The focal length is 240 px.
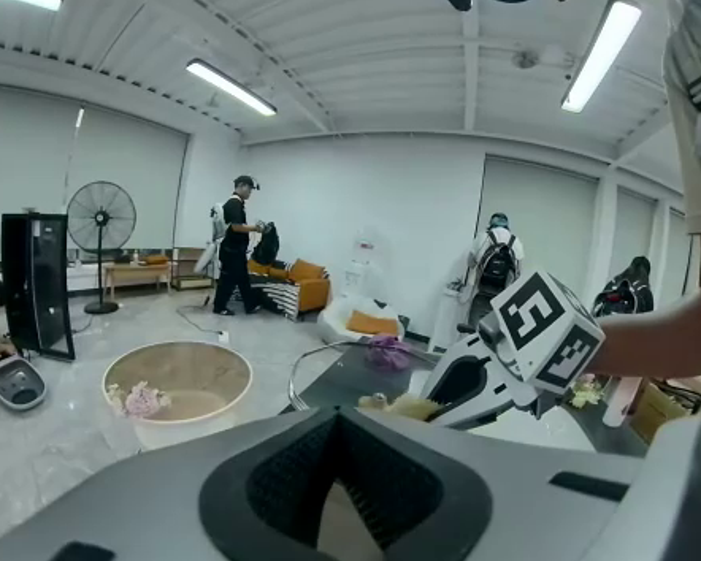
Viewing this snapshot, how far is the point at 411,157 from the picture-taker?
2.999 metres

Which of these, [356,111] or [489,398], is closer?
[489,398]

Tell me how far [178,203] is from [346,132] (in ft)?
9.622

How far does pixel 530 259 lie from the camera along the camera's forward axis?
2.705 meters

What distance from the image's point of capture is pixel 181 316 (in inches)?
92.79

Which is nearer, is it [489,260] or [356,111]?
[489,260]

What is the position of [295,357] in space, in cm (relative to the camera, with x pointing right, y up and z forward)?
(-48.3, -68.8, 203.6)

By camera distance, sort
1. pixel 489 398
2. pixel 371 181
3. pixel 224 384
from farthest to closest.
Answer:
1. pixel 371 181
2. pixel 224 384
3. pixel 489 398

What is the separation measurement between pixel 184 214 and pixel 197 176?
680 mm

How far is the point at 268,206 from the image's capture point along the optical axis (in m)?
3.865

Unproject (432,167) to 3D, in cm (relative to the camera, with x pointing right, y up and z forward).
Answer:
(107.6, 148.0, 292.4)

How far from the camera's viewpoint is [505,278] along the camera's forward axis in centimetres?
204.6

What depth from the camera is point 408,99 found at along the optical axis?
2.418m

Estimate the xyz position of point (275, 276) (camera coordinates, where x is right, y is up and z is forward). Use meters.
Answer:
(-1.178, 0.066, 3.638)

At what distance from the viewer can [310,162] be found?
11.590 feet

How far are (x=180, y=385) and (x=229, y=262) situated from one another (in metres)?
1.799

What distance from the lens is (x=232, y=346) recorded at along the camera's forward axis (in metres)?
1.973

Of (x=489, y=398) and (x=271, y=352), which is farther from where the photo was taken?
(x=271, y=352)

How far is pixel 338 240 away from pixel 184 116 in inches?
125.23

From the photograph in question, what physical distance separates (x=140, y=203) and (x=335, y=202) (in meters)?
3.007

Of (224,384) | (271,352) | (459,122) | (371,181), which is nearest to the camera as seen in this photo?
(224,384)

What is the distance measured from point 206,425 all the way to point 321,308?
2899mm

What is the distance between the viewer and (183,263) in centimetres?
340.0
